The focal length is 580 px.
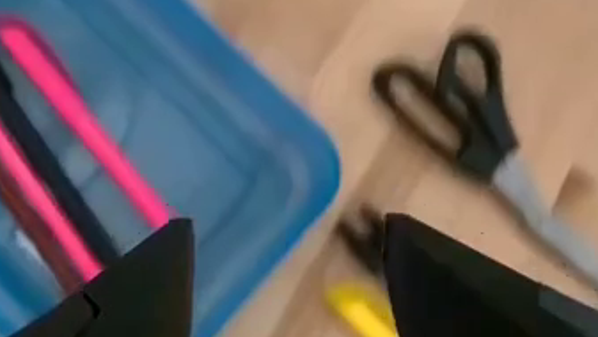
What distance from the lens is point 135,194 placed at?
9.60 inches

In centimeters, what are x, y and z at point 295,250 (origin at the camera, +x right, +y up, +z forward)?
(-0.3, -3.6, 26.1)

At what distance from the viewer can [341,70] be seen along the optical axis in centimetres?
28.6

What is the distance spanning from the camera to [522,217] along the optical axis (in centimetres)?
29.5

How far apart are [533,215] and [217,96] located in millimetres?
164

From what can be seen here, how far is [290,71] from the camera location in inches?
10.98

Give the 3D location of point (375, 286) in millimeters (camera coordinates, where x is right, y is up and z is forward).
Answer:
(33, -53, 268)

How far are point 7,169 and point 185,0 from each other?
103mm

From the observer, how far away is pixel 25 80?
24.1 cm

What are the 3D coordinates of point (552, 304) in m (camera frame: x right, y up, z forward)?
(0.031, -0.016, 0.075)

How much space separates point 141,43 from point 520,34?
0.656ft

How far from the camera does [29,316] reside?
8.73 inches

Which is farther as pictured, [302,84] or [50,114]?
[302,84]

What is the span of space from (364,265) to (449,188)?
5.8cm

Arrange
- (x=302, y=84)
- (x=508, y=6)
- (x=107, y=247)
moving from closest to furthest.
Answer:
(x=107, y=247), (x=302, y=84), (x=508, y=6)

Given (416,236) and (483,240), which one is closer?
(416,236)

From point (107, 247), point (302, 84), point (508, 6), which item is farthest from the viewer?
point (508, 6)

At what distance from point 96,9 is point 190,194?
98 millimetres

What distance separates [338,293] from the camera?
25.9 cm

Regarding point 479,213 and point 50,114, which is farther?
point 479,213

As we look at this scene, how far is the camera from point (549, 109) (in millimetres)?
312

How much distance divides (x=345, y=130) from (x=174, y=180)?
85 mm

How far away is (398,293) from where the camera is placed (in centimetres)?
10.2
